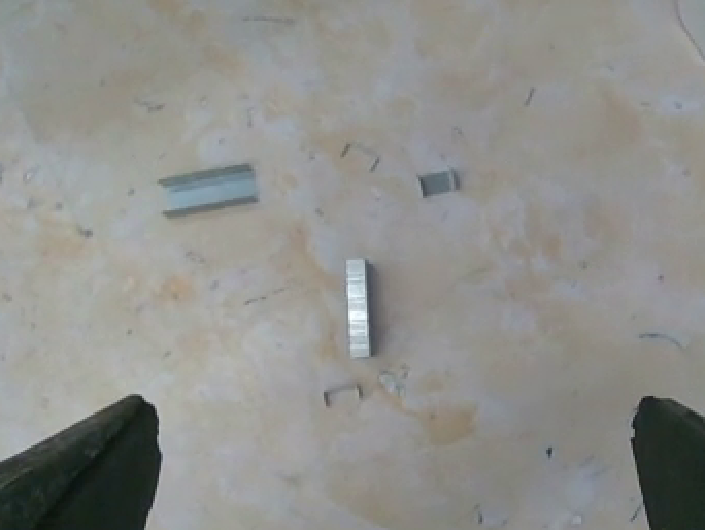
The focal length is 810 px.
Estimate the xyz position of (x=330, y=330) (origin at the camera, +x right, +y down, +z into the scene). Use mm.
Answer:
(-7, 24, 299)

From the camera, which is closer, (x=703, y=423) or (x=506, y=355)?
(x=703, y=423)

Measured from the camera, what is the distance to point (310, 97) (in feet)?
1.024

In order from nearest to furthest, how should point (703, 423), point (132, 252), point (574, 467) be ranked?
point (703, 423) < point (574, 467) < point (132, 252)

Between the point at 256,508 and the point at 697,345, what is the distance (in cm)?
17.2

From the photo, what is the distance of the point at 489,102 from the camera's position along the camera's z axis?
1.001 ft

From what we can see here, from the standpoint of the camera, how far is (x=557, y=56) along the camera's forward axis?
30.5 centimetres

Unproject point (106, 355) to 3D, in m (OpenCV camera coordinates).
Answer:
(-0.090, 0.034, 0.306)

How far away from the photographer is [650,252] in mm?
291

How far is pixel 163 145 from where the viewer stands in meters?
0.315

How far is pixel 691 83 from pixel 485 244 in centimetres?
10.0

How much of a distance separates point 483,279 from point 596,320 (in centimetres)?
4.4

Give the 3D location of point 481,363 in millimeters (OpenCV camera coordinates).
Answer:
(47, 36, 292)

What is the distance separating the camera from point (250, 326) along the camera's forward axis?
0.302m

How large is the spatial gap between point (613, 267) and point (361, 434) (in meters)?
0.111

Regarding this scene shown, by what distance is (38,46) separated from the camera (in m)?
0.325

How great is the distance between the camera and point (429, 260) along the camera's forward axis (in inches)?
11.77

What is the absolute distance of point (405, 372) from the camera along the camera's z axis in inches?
11.58

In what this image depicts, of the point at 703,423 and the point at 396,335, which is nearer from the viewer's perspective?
the point at 703,423

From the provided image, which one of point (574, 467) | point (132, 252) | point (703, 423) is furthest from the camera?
point (132, 252)

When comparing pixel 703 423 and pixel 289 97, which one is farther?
pixel 289 97

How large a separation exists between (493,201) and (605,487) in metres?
0.112

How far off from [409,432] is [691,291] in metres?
0.116
